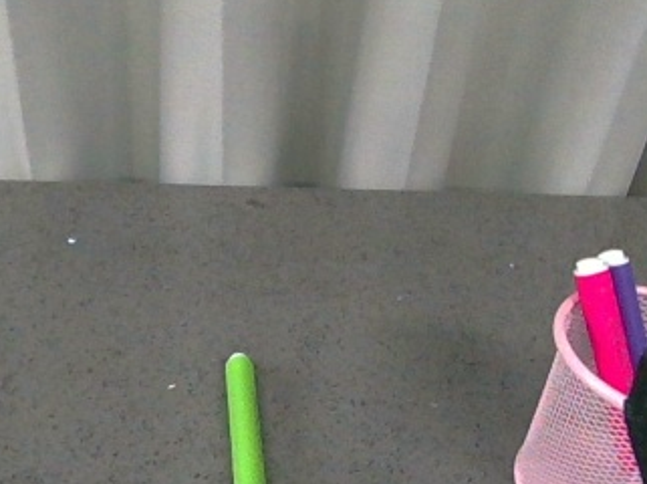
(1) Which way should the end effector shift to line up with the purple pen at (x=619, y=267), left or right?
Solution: right
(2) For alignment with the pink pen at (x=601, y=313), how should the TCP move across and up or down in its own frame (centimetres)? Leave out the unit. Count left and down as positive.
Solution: (-15.2, 13.9)
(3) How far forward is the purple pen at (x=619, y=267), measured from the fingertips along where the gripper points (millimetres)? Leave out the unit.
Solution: 199
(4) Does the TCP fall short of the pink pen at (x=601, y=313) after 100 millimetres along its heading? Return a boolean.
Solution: true
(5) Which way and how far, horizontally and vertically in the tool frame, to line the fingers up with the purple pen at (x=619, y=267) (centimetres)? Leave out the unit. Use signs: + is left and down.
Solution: (-15.6, 11.8)
